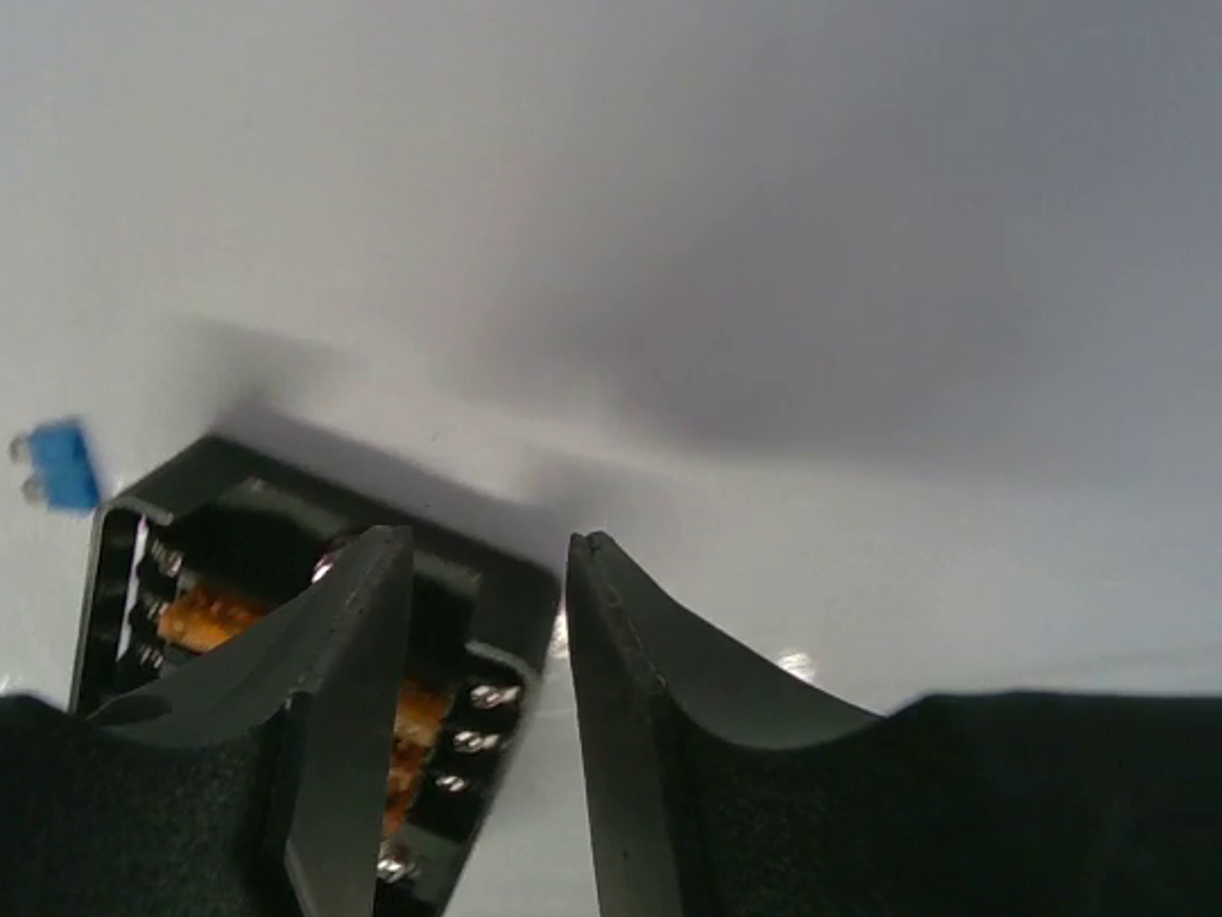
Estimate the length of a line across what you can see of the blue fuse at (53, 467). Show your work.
Physical size ≈ 2.0 cm
Opposite edges: (41, 424), (67, 511)
Apparent size = √((67 − 41)² + (511 − 424)²) = 91 px
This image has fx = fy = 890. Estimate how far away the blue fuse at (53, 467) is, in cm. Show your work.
Depth = focal length × physical size ÷ apparent size = 890 × 2.0 ÷ 91 = 19.6 cm
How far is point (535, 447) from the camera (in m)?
0.172
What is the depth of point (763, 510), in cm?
16.7
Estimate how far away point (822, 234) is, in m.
0.147
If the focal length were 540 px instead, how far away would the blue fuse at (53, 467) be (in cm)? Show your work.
Depth = focal length × physical size ÷ apparent size = 540 × 2.0 ÷ 91 = 11.9 cm
